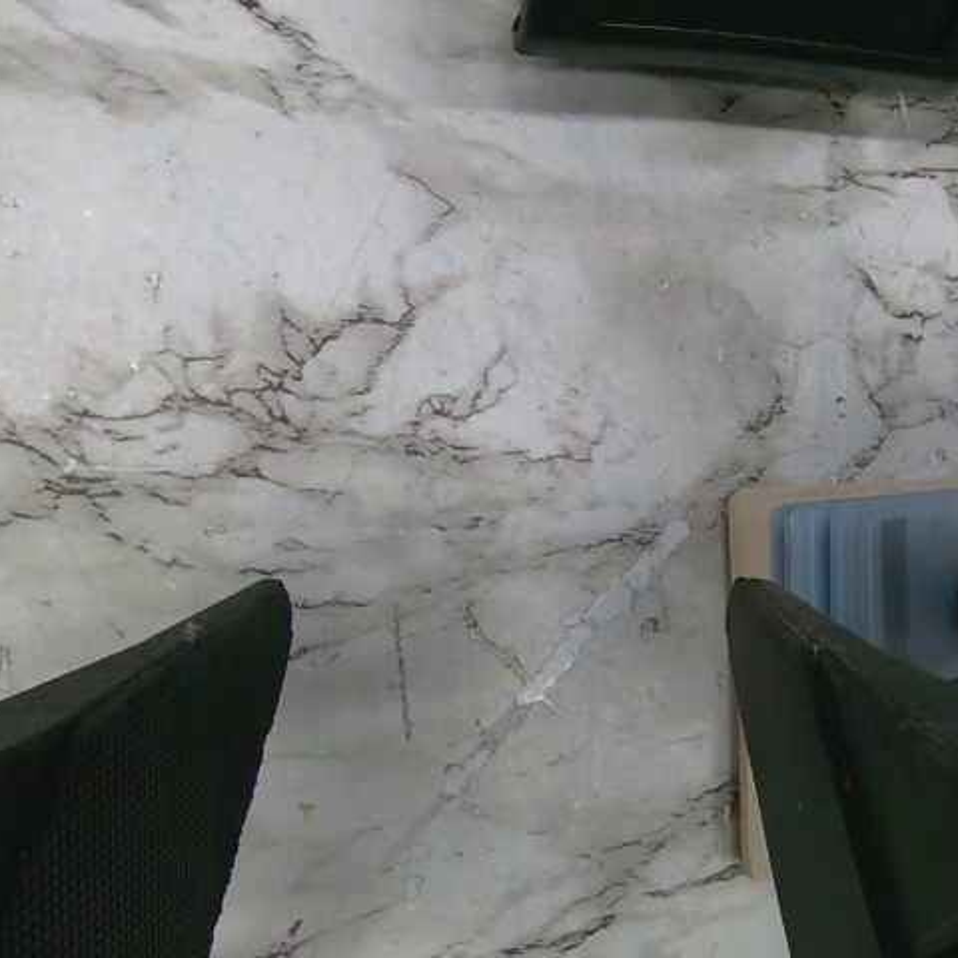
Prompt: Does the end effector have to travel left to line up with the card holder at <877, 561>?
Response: No.

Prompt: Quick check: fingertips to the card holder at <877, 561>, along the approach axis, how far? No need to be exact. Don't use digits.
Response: Two inches.

